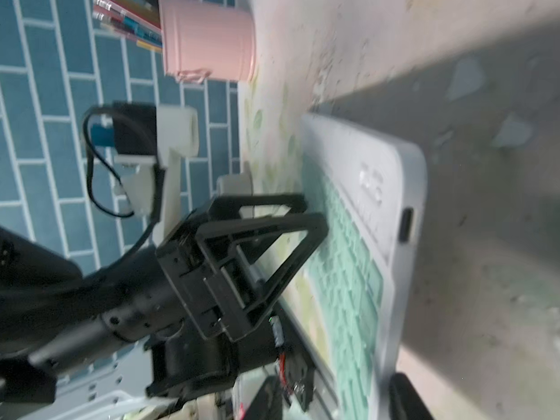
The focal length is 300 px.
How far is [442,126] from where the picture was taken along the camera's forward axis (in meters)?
0.144

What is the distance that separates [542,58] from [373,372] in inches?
4.78

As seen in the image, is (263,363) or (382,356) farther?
(263,363)

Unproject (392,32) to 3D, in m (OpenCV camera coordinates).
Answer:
(0.068, -0.098, 0.173)

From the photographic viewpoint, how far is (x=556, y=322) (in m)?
0.102

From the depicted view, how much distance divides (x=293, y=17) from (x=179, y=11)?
0.571 feet

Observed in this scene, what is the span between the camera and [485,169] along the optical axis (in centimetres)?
12.4

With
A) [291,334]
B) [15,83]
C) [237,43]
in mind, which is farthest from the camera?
[15,83]

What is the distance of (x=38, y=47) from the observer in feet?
1.681

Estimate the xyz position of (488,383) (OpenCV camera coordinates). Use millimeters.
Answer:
(100, 78, 131)

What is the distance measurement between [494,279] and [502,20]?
0.339 feet

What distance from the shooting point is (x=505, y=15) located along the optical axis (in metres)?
0.111

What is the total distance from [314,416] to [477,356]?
25.7cm

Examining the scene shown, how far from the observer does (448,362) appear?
0.500 ft

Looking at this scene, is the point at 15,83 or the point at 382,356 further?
the point at 15,83

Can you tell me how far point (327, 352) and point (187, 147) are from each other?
21.6 centimetres

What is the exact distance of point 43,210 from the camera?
0.569 m

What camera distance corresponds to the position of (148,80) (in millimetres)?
567

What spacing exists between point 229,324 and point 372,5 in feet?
0.670

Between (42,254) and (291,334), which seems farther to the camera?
(291,334)

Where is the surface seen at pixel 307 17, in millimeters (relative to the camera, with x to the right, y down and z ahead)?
(27, -160, 273)

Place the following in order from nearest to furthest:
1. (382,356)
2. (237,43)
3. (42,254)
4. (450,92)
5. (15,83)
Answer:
1. (382,356)
2. (450,92)
3. (42,254)
4. (237,43)
5. (15,83)

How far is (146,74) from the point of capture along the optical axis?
1.851 ft
